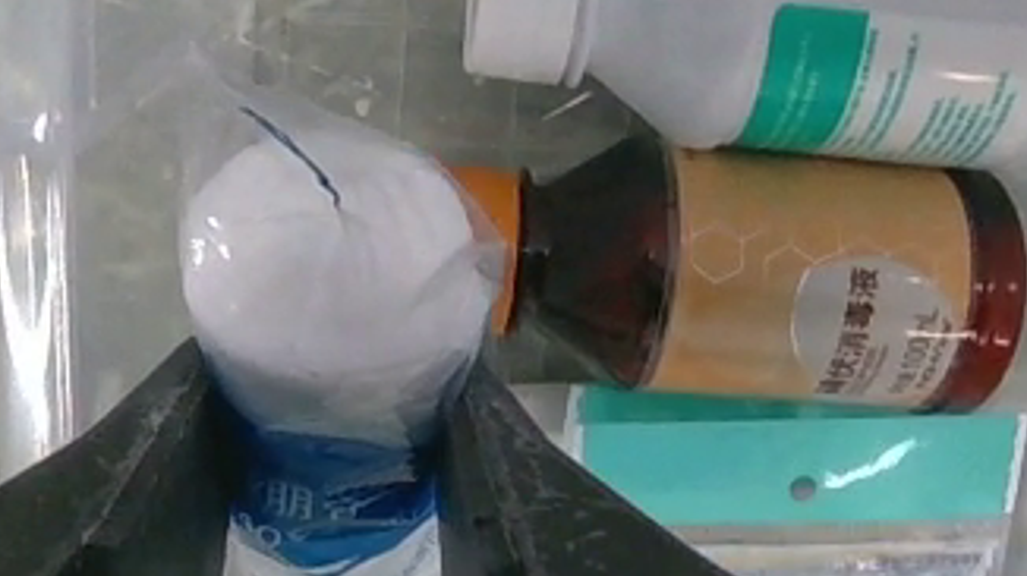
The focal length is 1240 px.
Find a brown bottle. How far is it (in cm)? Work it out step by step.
Pixel: (770, 275)
Endpoints: (728, 399), (750, 154)
Size in the image = √((750 − 728)² + (399 − 154)²) = 246 px
Actual size ≈ 4.1 cm
Depth = focal length × actual size / size in the image = 1240 × 4.1 / 246 = 20.7 cm
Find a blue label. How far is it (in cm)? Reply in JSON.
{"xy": [338, 495], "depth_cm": 14.4}
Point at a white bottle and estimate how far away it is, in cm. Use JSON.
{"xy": [833, 26], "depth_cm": 18.5}
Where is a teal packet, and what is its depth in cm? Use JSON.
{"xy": [804, 476], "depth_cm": 21.1}
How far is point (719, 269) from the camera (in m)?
0.20
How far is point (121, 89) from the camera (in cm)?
23.5
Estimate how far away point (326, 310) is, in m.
0.13
